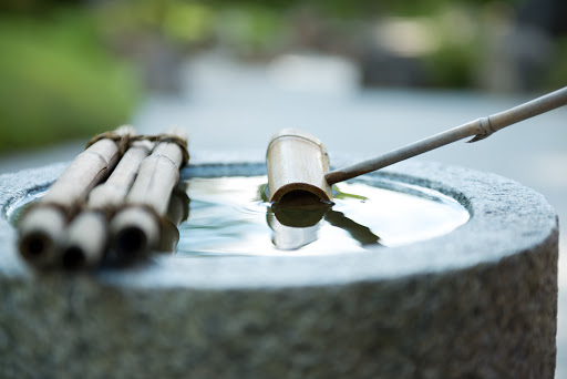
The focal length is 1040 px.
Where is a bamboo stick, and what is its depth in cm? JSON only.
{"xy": [65, 201], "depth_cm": 102.8}
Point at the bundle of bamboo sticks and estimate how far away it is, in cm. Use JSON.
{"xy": [106, 202], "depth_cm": 103.4}
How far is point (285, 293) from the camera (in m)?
0.938
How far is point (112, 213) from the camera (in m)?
1.026
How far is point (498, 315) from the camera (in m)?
1.013
